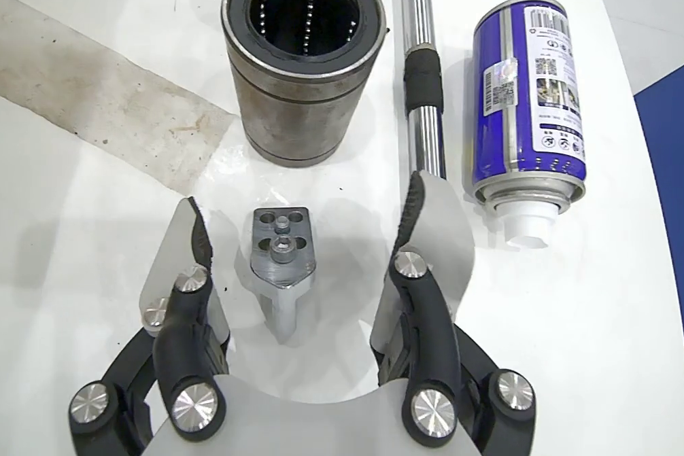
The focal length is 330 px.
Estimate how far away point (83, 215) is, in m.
0.143
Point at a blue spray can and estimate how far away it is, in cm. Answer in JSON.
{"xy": [529, 104], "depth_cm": 12.8}
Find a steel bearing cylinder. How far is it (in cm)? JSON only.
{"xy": [302, 60], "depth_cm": 9.8}
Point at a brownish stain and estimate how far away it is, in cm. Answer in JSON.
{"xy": [88, 89], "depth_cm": 15.9}
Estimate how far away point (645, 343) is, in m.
0.149
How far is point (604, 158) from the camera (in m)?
0.175
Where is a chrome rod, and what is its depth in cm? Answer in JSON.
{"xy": [422, 51], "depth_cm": 16.2}
